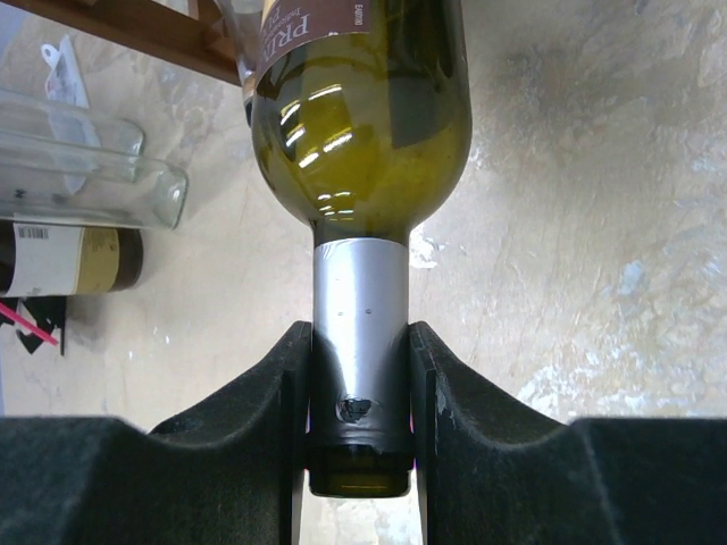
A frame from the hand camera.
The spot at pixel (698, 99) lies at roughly 19 cm from the camera.
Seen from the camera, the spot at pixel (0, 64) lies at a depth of 73 cm.
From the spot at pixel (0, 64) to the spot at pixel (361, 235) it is 85 cm.
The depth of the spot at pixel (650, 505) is 3 cm.
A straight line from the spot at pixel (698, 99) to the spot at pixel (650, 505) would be 22 cm long.
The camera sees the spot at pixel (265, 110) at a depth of 15 cm.
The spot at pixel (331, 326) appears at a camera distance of 13 cm.
